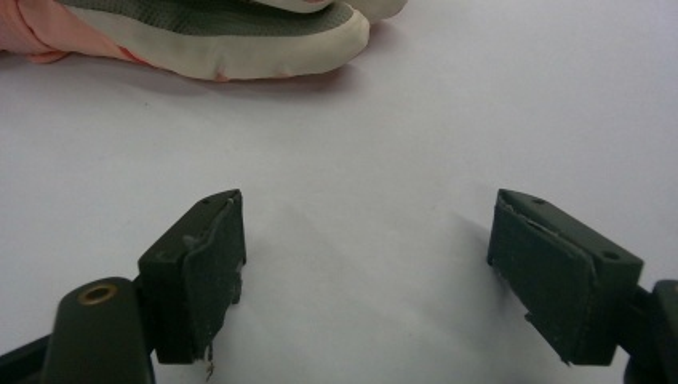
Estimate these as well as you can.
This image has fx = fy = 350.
Q: If you measured straight from the spot at pixel (344,69) to the spot at pixel (499,52) with a ruler, what would you get in m?
A: 0.067 meters
Q: 0.16 meters — is the spot at pixel (157,237) closer than that to the camera?
A: yes
Q: Tell me how far into the scene the spot at pixel (499,52) sits, measured from the camera. Measure in m.
A: 0.148 meters
Q: Give me the depth of the spot at pixel (578,106). Measure in m.
A: 0.134 meters
Q: Which one's further back, the spot at pixel (451,48) or the spot at pixel (659,266)?
A: the spot at pixel (451,48)
Q: What's farther from the viewpoint: the spot at pixel (344,69) or the spot at pixel (85,172)?
A: the spot at pixel (344,69)
